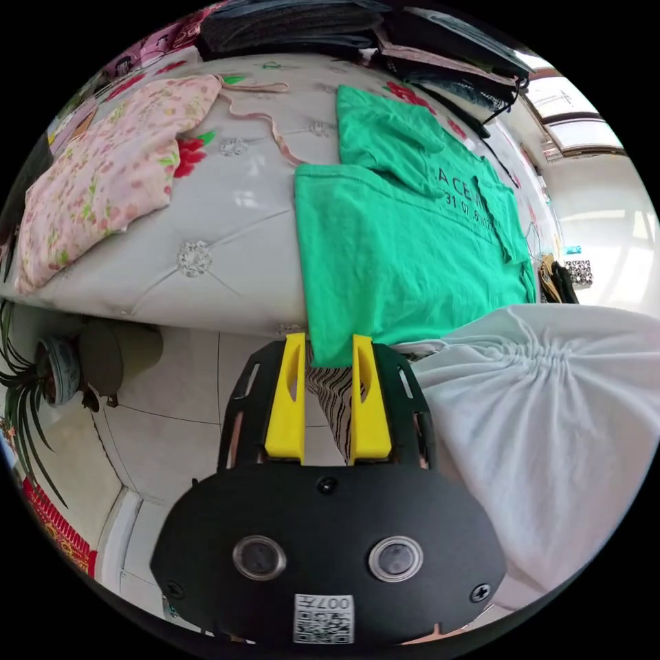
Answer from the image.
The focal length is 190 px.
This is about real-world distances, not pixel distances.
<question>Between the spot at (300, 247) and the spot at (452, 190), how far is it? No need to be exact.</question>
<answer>Approximately 311 mm</answer>
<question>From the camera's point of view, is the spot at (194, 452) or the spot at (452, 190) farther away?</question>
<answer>The spot at (194, 452)</answer>
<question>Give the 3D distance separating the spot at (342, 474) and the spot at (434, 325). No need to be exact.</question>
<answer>Approximately 220 mm</answer>
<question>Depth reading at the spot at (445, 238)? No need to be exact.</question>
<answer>Approximately 232 mm</answer>
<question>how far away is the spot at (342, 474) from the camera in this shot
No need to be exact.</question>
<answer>Approximately 49 mm</answer>
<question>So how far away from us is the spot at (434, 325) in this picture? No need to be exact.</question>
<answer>Approximately 221 mm</answer>
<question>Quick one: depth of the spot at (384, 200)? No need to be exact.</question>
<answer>Approximately 190 mm</answer>
